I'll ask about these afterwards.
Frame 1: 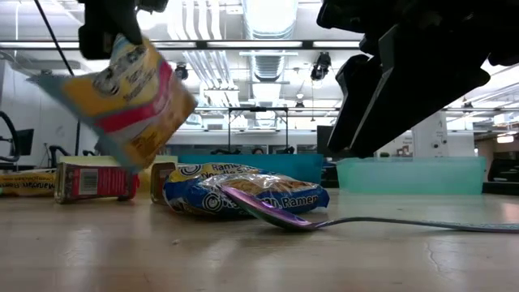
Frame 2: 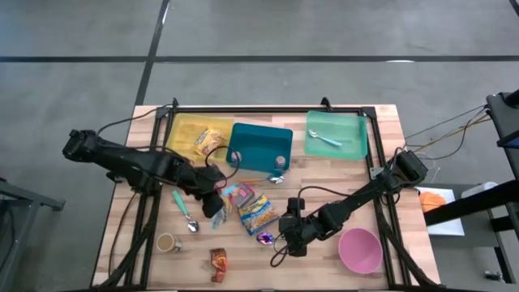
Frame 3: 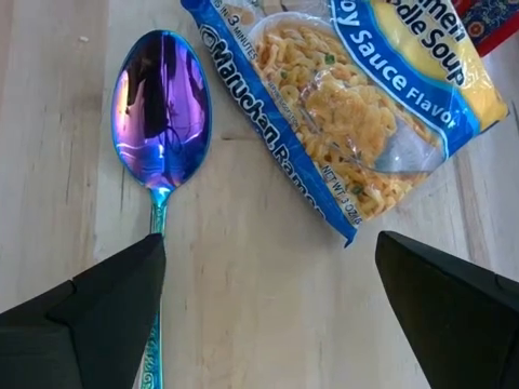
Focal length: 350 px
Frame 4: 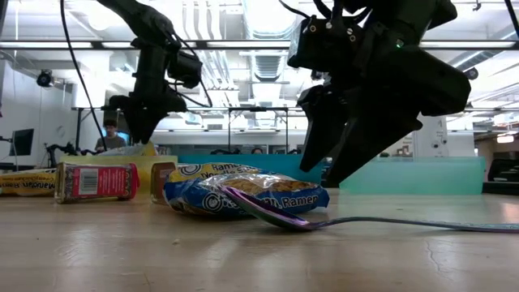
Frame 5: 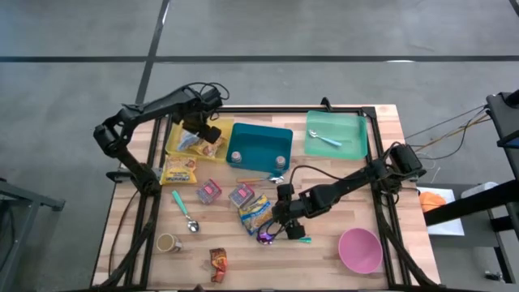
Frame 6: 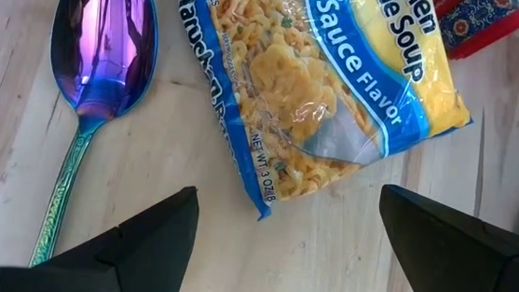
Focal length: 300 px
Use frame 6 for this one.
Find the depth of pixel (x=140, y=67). 12.6 cm.
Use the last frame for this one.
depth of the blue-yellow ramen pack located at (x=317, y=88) 11.7 cm.
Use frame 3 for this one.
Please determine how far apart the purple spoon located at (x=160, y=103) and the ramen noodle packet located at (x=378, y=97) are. 9.0 cm.
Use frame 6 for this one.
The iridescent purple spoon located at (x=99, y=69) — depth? 12.0 cm.
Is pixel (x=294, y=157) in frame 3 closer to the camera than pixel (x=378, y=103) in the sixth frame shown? No.
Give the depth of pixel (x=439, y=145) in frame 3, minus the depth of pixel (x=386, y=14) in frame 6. 2.7 cm.
